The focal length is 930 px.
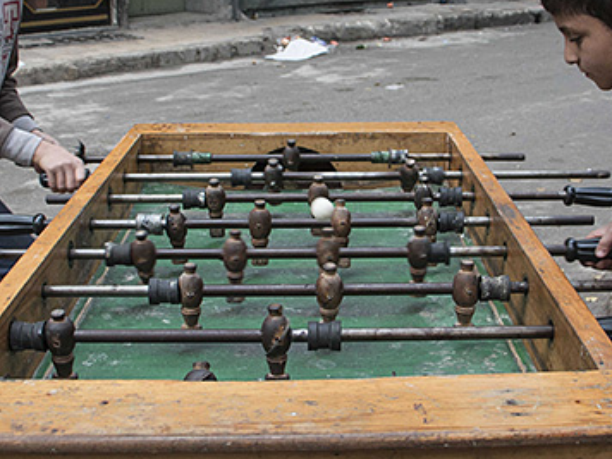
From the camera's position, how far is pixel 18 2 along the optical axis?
136 inches

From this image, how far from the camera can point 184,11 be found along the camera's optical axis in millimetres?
13731

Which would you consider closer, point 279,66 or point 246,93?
point 246,93

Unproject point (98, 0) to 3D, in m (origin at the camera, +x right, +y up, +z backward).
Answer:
(-2.72, 3.00, -12.09)

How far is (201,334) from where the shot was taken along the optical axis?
1.91 metres

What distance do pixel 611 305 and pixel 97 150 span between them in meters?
4.11

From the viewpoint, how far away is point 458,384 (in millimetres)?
1539

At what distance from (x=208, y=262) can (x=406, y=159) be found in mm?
872

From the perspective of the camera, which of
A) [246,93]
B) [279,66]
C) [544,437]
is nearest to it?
[544,437]

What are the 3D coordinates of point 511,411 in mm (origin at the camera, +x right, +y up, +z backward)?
(319, -282, -1450)

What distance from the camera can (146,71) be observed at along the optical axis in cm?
1045

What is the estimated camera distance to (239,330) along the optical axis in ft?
6.27

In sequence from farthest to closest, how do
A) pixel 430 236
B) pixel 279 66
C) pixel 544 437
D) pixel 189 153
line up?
pixel 279 66 → pixel 189 153 → pixel 430 236 → pixel 544 437

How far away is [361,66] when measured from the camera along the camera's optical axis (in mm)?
10526

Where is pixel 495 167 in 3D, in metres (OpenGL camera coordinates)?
(1.31, 0.43, -6.35)

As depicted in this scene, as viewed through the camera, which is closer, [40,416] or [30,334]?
[40,416]

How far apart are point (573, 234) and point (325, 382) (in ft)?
11.6

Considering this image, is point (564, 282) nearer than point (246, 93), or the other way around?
point (564, 282)

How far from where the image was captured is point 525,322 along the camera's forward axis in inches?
88.5

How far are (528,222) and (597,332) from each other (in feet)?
2.76

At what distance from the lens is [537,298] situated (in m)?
2.10

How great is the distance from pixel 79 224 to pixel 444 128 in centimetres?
162

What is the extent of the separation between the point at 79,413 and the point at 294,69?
916 centimetres
